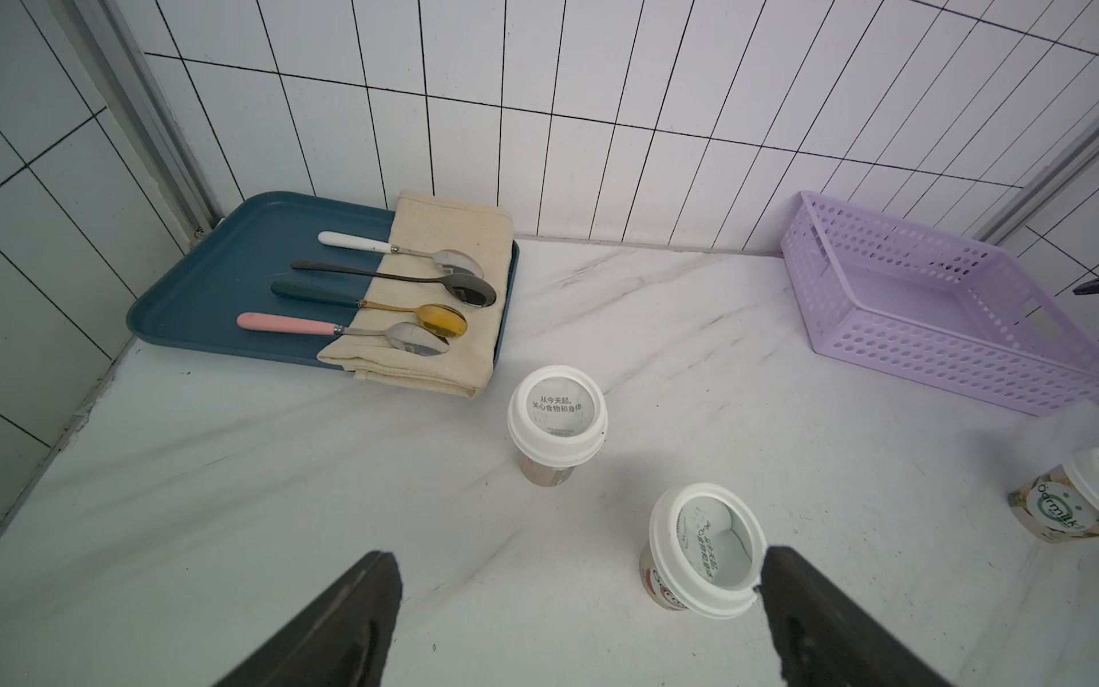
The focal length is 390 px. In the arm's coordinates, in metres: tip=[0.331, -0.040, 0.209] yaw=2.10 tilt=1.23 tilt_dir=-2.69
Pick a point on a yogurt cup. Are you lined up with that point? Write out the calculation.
Yogurt cup: at (558, 406)
Going straight down, the gripper lands at: (501, 660)
Gap right in the picture ≈ 0.022 m
Gap up in the picture ≈ 0.132 m
Picture right, in the arm's axes = (cos(yaw), sin(yaw)) = (cos(2.10), sin(2.10)) = (-0.505, 0.863)
Picture up, in the arm's axes = (-sin(yaw), cos(yaw)) = (-0.863, -0.505)
Move = gap right · picture right + gap up · picture up = 0.022 · (-0.505, 0.863) + 0.132 · (-0.863, -0.505) = (-0.125, -0.048) m
Goal = tip + move = (0.331, -0.040) + (-0.125, -0.048) = (0.206, -0.088) m
Length of the move = √((-0.125)² + (-0.048)²) = 0.134 m
Lined up (within 0.02 m)? 0.134 ≥ 0.02, so no
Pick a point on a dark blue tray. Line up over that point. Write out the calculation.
Dark blue tray: at (185, 313)
Going straight down, the gripper lands at: (501, 660)
Gap right in the picture ≈ -0.304 m
Gap up in the picture ≈ 0.224 m
Picture right, in the arm's axes = (cos(yaw), sin(yaw)) = (cos(2.10), sin(2.10)) = (-0.505, 0.863)
Picture up, in the arm's axes = (-sin(yaw), cos(yaw)) = (-0.863, -0.505)
Move = gap right · picture right + gap up · picture up = -0.304 · (-0.505, 0.863) + 0.224 · (-0.863, -0.505) = (-0.040, -0.375) m
Goal = tip + move = (0.331, -0.040) + (-0.040, -0.375) = (0.291, -0.415) m
Length of the move = √((-0.040)² + (-0.375)²) = 0.377 m
Lined up before moving (within 0.02 m)? 0.377 ≥ 0.02, so no
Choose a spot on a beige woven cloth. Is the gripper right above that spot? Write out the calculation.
Beige woven cloth: at (433, 222)
Going straight down, the gripper lands at: (501, 660)
Gap right in the picture ≈ -0.124 m
Gap up in the picture ≈ 0.375 m
Picture right, in the arm's axes = (cos(yaw), sin(yaw)) = (cos(2.10), sin(2.10)) = (-0.505, 0.863)
Picture up, in the arm's axes = (-sin(yaw), cos(yaw)) = (-0.863, -0.505)
Move = gap right · picture right + gap up · picture up = -0.124 · (-0.505, 0.863) + 0.375 · (-0.863, -0.505) = (-0.261, -0.296) m
Goal = tip + move = (0.331, -0.040) + (-0.261, -0.296) = (0.070, -0.336) m
Length of the move = √((-0.261)² + (-0.296)²) = 0.395 m
Lined up (within 0.02 m)? 0.395 ≥ 0.02, so no
